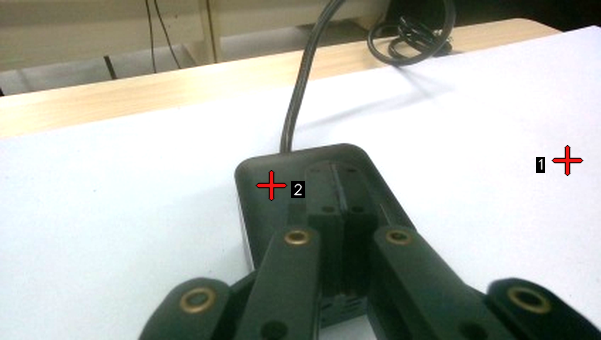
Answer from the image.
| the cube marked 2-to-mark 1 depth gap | 132 millimeters |
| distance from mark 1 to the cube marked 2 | 252 millimeters |
